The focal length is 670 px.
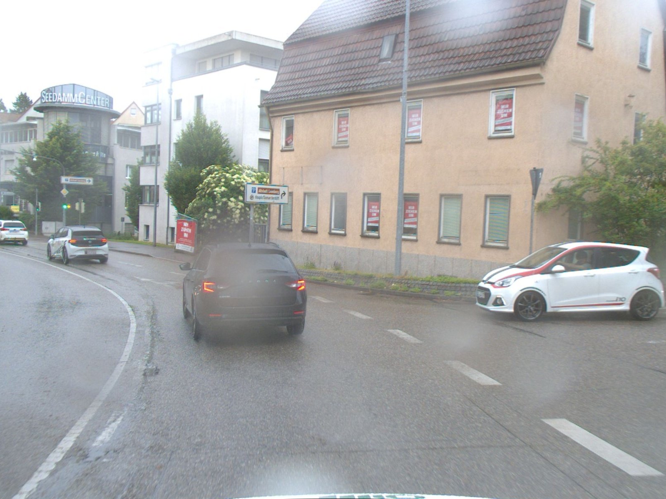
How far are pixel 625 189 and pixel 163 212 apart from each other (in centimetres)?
3707

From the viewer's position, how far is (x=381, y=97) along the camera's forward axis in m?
23.8

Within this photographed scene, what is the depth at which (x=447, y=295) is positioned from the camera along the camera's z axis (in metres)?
17.0

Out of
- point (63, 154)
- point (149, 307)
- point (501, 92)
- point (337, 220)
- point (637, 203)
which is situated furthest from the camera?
point (63, 154)

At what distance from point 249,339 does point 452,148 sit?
13.6 m

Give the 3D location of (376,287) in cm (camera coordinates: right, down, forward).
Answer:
(120, 103, 1880)

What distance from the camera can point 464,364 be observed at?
28.1ft

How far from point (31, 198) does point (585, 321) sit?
64801 mm

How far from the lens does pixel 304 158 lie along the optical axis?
27277 millimetres

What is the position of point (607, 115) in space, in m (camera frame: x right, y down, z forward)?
(8.81, -4.09, 21.47)

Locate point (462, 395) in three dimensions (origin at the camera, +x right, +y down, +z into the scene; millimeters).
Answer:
(1329, 1425, 6879)

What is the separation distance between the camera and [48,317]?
45.7 ft

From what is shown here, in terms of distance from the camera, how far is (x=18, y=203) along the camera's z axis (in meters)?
76.1

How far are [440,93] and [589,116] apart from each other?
4.67m

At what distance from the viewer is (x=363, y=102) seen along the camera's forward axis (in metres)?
24.5

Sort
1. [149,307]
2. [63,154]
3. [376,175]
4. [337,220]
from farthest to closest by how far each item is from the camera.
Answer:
[63,154] → [337,220] → [376,175] → [149,307]

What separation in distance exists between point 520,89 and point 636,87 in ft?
18.3

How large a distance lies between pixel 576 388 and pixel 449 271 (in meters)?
14.5

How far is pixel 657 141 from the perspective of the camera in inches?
755

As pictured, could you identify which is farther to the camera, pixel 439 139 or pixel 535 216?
pixel 439 139

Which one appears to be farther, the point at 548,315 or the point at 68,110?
the point at 68,110

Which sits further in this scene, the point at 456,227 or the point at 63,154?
the point at 63,154

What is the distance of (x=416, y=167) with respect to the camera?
74.7 feet
